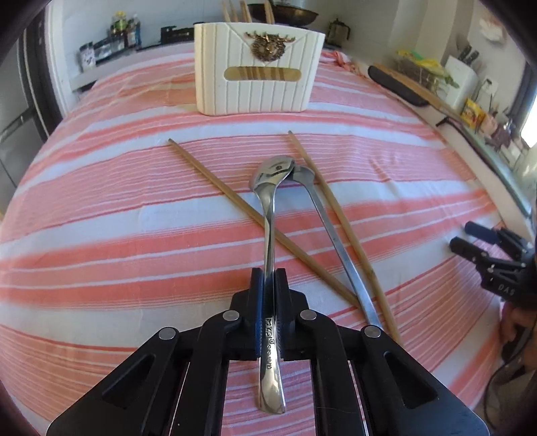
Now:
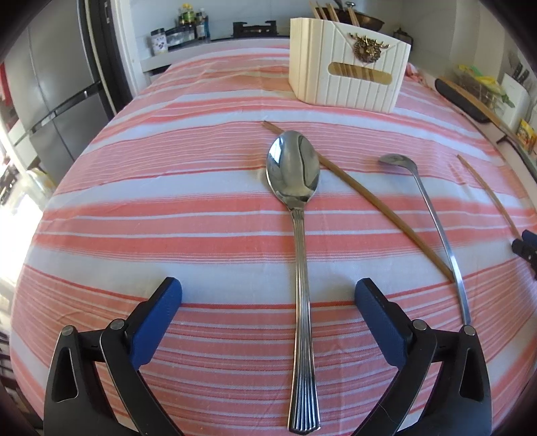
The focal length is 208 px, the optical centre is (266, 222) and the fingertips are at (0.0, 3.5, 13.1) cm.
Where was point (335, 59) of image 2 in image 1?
[231, 63]
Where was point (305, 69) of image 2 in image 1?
[201, 79]
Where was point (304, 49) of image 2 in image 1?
[199, 58]
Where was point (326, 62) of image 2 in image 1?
[221, 68]
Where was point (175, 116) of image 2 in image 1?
[83, 150]
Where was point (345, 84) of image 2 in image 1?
[245, 88]
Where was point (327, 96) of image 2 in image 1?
[227, 105]
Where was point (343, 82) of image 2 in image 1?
[243, 87]
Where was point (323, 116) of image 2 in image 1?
[218, 129]
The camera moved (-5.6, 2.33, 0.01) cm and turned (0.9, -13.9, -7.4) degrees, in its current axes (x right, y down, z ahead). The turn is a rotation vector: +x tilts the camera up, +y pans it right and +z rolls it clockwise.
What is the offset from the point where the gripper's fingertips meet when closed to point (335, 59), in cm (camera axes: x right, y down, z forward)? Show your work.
Same point in image 1: (231, 63)
Lens distortion: too large to triangulate
Depth: about 18.8 cm
Right of the camera: about 8.5 cm
Down from the camera: about -20.2 cm
Offset = (right, down, depth) - fingertips = (8.5, -20.2, 18.8) - (0.0, 3.5, 13.1) = (8.5, -23.7, 5.7) cm
Between the fingers? no
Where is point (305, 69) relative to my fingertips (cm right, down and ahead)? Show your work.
Same point in image 1: (201, 79)
Lens distortion: too large to triangulate
Depth: about 21.2 cm
Right of the camera: about 5.0 cm
Down from the camera: about -19.7 cm
Offset = (right, down, depth) - fingertips = (5.0, -19.7, 21.2) - (0.0, 3.5, 13.1) = (5.0, -23.2, 8.1) cm
Between the fingers? no
